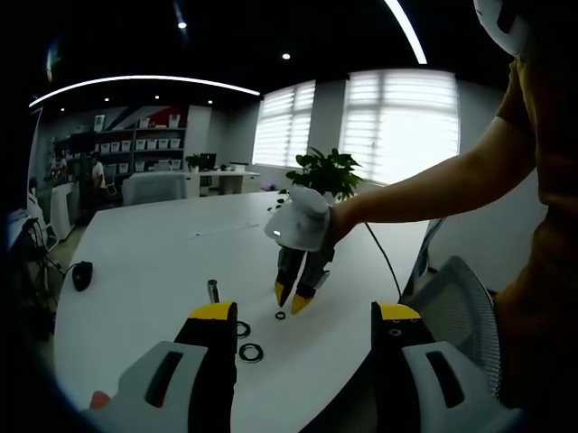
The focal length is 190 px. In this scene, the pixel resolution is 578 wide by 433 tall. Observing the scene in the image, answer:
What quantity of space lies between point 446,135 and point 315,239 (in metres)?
2.549

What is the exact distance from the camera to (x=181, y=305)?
0.276 metres

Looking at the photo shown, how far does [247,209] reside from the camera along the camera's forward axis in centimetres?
96.1

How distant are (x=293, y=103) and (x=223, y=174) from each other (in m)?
2.087

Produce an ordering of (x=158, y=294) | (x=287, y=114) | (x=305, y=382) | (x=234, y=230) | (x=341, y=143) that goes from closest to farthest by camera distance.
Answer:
(x=305, y=382) < (x=158, y=294) < (x=234, y=230) < (x=341, y=143) < (x=287, y=114)

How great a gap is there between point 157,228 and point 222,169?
293.2cm

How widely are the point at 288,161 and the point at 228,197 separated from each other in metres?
2.663

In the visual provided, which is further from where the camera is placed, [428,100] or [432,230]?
[428,100]

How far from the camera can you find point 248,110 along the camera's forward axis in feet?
14.161

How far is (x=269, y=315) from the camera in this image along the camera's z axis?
30.5cm

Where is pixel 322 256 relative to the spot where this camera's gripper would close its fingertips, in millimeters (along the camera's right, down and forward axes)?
(30, -9, 146)

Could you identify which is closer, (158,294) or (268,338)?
(268,338)

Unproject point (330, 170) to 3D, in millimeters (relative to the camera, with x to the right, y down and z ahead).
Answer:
(175, -271, 1000)

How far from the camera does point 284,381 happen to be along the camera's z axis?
0.601 feet

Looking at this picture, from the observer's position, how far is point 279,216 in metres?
0.235

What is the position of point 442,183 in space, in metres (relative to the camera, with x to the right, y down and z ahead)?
(0.209, -0.054, 0.216)

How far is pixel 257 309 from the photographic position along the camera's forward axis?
1.027ft

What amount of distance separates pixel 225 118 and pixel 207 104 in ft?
2.531

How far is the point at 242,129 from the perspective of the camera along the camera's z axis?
4.543m

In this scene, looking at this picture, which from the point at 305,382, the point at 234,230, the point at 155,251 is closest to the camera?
the point at 305,382

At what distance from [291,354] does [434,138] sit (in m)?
2.623

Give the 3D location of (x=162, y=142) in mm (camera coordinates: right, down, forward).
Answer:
(-3302, -1911, 3468)

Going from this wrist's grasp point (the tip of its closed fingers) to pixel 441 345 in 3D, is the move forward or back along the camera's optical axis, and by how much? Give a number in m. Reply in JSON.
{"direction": "back", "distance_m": 0.065}

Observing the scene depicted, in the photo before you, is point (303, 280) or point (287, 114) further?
point (287, 114)

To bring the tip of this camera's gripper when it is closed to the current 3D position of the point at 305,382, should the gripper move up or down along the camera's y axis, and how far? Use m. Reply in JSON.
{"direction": "down", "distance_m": 0.153}

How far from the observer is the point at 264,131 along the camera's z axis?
13.317 feet

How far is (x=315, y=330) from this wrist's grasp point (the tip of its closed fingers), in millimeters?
210
